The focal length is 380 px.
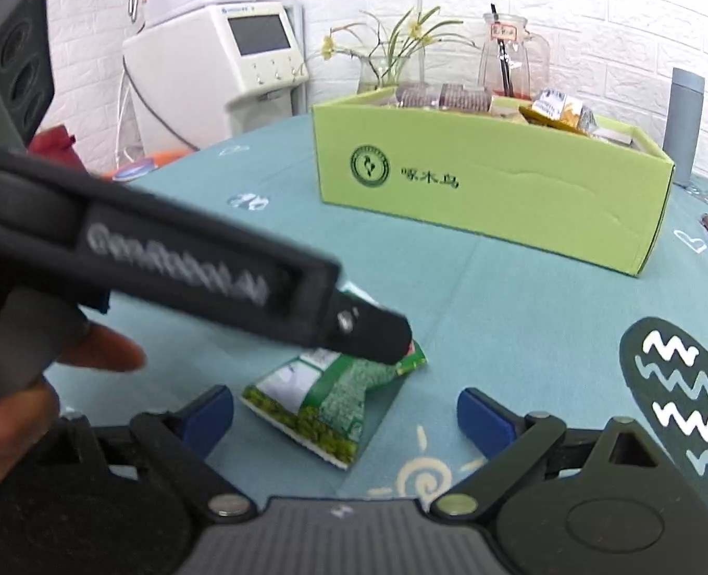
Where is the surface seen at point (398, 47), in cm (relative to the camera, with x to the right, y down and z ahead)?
(8.2, -43.4, 60.3)

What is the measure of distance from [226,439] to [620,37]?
805 millimetres

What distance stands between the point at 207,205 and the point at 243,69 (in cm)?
47.7

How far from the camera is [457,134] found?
0.254m

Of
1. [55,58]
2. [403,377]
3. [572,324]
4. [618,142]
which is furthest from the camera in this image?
[55,58]

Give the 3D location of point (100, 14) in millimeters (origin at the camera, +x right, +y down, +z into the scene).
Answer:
(-705, -780, 712)

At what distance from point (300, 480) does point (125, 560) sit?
10.9cm

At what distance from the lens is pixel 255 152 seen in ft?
1.717

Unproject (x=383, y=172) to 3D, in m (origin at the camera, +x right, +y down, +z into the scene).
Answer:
(0.024, -0.092, 0.300)

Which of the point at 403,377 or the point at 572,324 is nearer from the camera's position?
the point at 403,377

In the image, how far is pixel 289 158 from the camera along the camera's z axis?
0.478m

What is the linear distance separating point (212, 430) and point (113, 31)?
3.968ft

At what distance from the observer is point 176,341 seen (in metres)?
0.205

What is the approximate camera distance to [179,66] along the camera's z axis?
71.6cm

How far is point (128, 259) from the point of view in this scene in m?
0.061

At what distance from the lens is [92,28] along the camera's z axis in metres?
0.716

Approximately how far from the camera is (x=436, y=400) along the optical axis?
6.59 inches

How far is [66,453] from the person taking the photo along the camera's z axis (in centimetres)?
6.5

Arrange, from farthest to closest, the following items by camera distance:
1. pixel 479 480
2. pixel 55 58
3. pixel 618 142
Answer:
1. pixel 55 58
2. pixel 618 142
3. pixel 479 480

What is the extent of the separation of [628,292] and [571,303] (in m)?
0.056

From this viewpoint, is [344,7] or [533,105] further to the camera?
[344,7]

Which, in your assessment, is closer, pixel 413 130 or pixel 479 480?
pixel 479 480

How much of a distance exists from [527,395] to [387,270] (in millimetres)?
124
